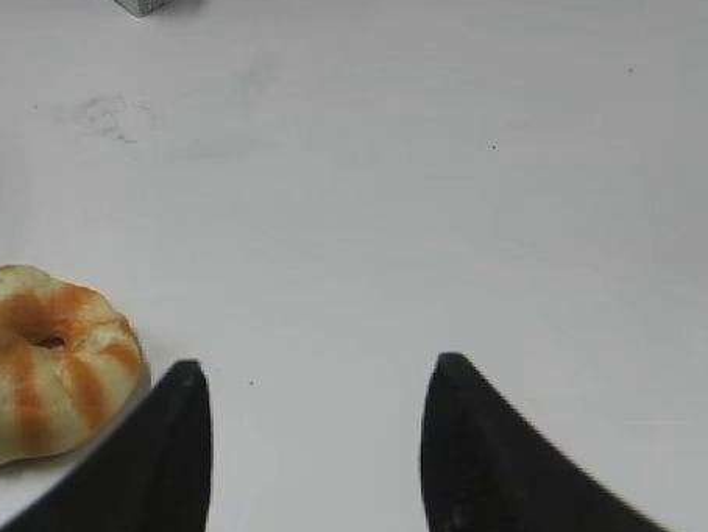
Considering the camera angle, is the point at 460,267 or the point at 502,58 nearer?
the point at 460,267

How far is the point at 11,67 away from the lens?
51.5cm

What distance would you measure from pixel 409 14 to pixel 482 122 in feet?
0.38

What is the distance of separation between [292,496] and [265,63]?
293 mm

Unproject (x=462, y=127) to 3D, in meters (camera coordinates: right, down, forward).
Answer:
(0.066, -0.084, 0.466)

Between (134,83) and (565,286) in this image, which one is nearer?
(565,286)

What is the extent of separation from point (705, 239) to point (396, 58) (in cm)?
22.1

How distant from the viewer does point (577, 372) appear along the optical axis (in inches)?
14.32

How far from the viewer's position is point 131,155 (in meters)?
0.46

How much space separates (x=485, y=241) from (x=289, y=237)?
107 mm

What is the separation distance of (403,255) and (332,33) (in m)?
0.20

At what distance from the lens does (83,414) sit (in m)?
0.33

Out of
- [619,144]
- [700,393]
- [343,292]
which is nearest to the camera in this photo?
[700,393]

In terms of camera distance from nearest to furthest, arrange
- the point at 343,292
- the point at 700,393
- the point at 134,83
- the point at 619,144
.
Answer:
the point at 700,393 → the point at 343,292 → the point at 619,144 → the point at 134,83

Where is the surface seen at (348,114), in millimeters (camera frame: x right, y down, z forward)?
(-3, -95, 477)

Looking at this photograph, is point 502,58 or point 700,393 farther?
point 502,58

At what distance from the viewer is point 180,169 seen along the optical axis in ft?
1.49

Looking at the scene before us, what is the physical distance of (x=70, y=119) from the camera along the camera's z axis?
0.48 m

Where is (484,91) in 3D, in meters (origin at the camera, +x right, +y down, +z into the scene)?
(0.082, -0.110, 0.483)

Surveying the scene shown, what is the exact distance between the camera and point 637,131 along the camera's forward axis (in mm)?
454

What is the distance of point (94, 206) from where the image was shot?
1.448ft

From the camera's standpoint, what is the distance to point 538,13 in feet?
1.73

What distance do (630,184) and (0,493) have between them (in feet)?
1.17
